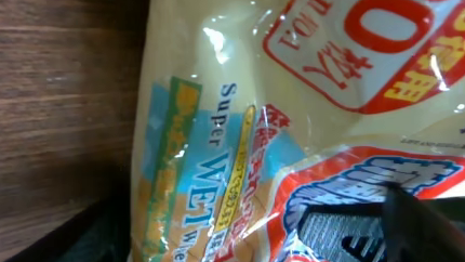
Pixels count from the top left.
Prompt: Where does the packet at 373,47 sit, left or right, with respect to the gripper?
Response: right

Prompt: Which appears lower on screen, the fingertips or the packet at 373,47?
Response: the fingertips

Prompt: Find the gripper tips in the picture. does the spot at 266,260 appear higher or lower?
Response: lower

